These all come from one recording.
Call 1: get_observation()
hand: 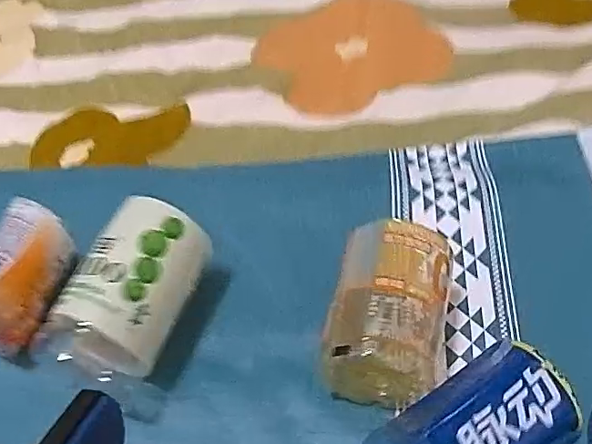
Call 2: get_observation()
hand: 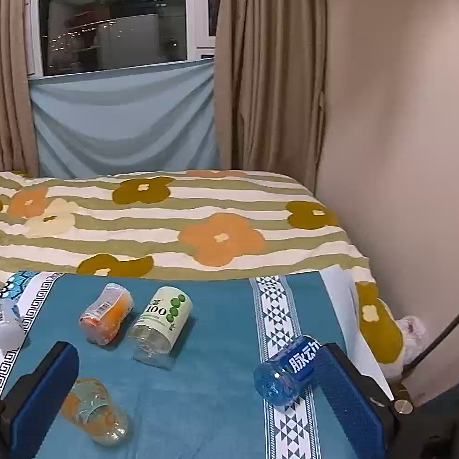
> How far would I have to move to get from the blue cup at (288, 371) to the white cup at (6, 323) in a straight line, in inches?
16.3
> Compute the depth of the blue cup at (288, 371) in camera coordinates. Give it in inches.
12.1
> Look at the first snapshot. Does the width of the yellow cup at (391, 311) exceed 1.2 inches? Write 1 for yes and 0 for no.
1
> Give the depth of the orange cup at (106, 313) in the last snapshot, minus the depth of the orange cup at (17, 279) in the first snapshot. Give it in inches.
4.3
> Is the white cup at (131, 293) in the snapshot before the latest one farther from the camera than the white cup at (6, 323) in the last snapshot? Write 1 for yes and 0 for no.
0
